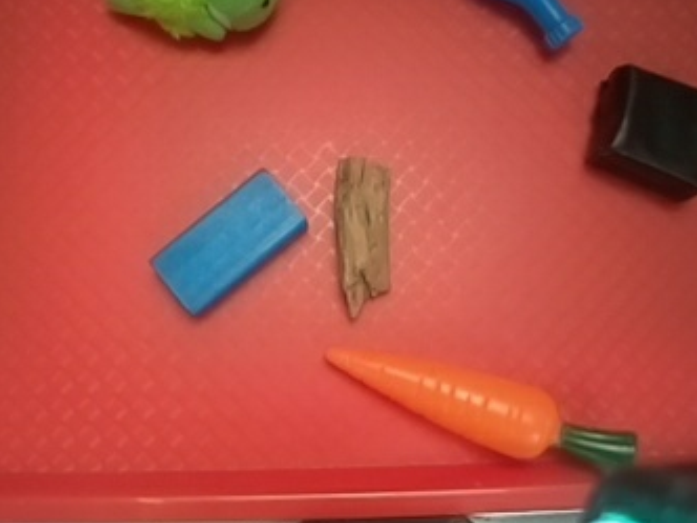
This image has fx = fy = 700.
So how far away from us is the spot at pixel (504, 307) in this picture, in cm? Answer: Approx. 30 centimeters.
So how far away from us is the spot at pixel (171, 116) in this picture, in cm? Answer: Approx. 30 centimeters.
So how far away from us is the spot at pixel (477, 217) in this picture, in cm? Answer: Approx. 30 centimeters.
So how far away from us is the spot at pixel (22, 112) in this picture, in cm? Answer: Approx. 30 centimeters.
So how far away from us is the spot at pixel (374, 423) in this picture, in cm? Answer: Approx. 29 centimeters.
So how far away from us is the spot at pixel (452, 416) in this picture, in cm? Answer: Approx. 28 centimeters.
